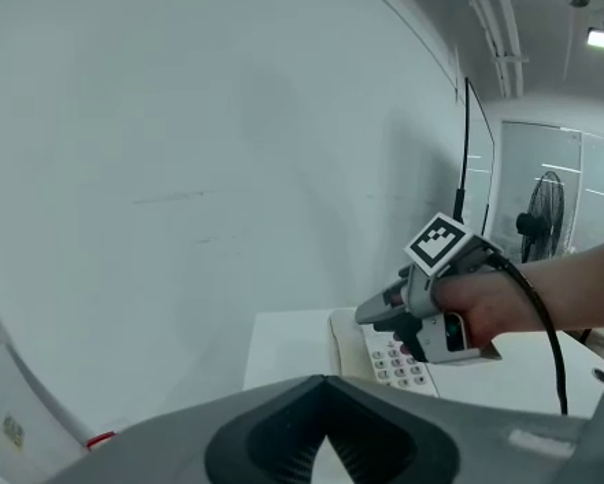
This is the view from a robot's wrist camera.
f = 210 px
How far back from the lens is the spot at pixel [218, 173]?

50.6 centimeters

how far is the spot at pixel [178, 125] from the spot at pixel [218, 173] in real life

14.8 centimeters

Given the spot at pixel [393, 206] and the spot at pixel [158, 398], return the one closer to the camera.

The spot at pixel [158, 398]

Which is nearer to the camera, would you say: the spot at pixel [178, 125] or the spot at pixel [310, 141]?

The spot at pixel [178, 125]

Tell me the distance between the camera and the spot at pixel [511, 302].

13.2 centimeters

